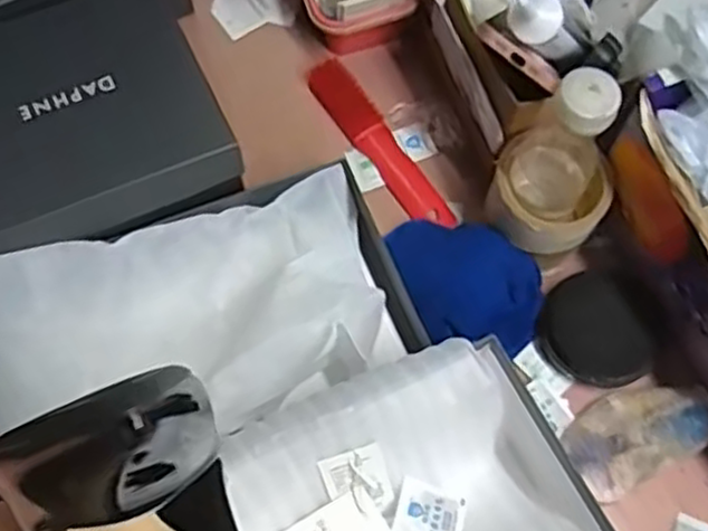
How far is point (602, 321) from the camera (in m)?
0.610
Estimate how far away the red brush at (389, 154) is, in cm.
68.6
